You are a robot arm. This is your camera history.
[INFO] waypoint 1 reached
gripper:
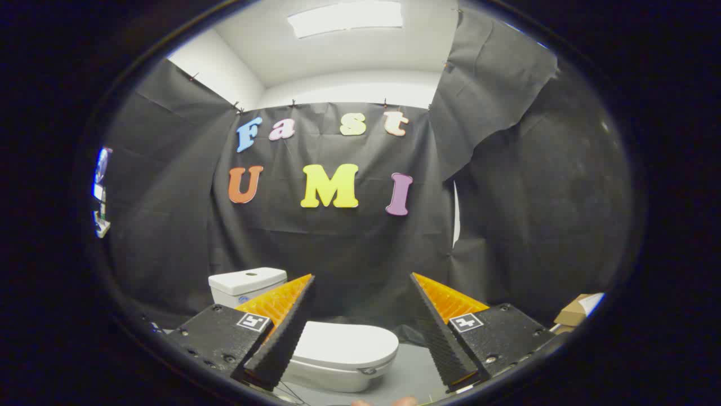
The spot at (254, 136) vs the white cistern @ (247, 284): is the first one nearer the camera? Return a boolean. false
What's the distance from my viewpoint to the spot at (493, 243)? 0.644 m
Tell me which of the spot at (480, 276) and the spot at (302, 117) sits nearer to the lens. the spot at (480, 276)
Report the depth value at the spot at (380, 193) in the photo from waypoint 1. 1.159 m
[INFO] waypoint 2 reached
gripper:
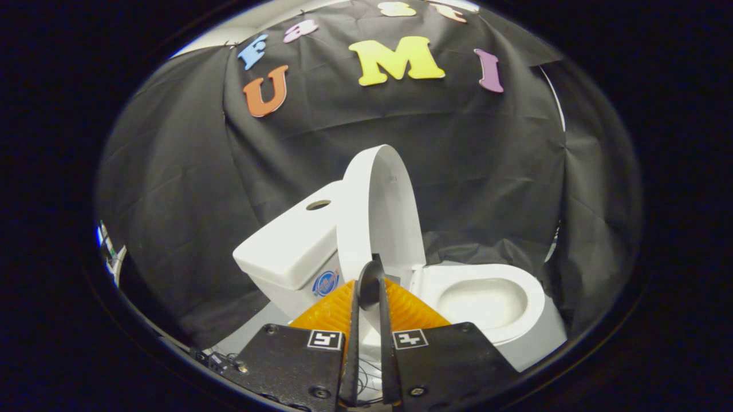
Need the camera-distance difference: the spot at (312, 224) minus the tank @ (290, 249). 0.059 m
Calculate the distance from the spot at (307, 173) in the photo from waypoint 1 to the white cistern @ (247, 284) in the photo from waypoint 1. 0.904 m
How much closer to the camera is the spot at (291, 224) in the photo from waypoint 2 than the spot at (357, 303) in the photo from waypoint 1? 0.837 m
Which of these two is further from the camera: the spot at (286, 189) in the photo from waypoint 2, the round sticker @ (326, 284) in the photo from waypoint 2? the spot at (286, 189) in the photo from waypoint 2
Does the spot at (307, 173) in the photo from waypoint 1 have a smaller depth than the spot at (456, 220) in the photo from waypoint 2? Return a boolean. false
